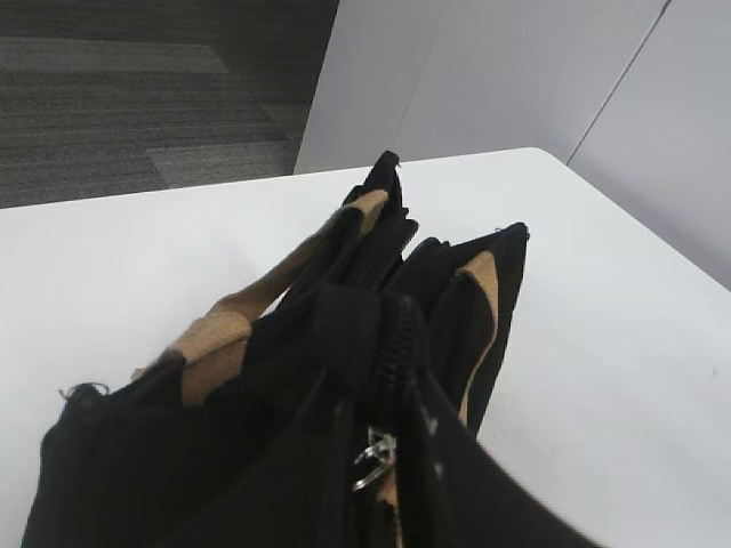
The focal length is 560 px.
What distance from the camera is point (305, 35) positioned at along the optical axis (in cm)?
287.6

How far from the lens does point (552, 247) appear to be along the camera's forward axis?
2.106 feet

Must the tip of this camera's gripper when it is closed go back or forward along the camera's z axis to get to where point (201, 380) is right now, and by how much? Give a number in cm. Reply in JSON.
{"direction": "forward", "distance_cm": 6.9}

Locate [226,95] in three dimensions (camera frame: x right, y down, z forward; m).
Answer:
(-0.563, -0.646, 2.239)

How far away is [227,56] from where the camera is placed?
2.481 meters

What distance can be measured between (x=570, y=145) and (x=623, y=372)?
0.455 meters

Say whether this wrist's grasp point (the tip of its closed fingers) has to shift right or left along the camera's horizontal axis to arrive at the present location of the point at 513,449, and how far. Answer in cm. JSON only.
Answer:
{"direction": "right", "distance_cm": 10.6}

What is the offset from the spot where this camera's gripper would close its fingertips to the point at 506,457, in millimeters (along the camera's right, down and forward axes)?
(100, 115, 296)

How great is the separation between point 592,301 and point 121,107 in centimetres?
186.9

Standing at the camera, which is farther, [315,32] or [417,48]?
[315,32]

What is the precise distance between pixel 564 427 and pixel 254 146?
175.8cm

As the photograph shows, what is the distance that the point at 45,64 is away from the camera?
6.746 ft

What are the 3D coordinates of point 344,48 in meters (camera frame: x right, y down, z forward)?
(-0.058, -0.505, 1.359)

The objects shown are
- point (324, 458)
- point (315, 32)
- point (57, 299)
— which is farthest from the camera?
point (315, 32)

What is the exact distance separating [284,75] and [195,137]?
69.5 cm

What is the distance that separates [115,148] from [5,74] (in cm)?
54.1

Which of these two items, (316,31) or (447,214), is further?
(316,31)

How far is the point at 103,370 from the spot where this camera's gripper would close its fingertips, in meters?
0.309

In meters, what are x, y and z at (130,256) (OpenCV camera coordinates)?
(-0.188, -0.001, 0.447)

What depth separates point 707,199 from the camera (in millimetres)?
735

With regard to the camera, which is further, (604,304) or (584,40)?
(584,40)

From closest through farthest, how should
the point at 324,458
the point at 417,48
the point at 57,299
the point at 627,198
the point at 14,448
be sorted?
the point at 324,458 < the point at 14,448 < the point at 57,299 < the point at 627,198 < the point at 417,48

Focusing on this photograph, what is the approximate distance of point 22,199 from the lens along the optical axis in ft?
5.076

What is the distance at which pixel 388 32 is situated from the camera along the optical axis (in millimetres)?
1201

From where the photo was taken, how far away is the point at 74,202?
472mm

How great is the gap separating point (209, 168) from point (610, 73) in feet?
4.513

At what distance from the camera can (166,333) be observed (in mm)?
406
